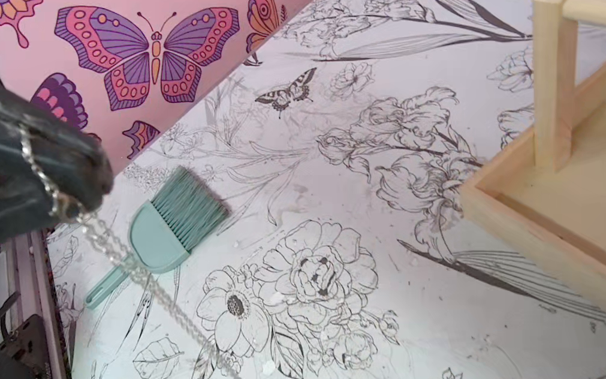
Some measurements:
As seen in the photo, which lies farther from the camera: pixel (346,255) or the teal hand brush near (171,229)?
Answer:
It's the teal hand brush near (171,229).
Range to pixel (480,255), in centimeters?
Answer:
The camera is 34.1 centimeters from pixel (480,255).
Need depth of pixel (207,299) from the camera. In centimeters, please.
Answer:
It's roughly 39.8 centimeters from the lens.
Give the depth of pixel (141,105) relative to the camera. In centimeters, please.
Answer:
It's about 64.2 centimeters away.
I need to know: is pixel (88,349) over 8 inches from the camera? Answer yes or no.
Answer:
yes
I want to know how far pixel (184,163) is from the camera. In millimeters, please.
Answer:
Approximately 542 millimeters.
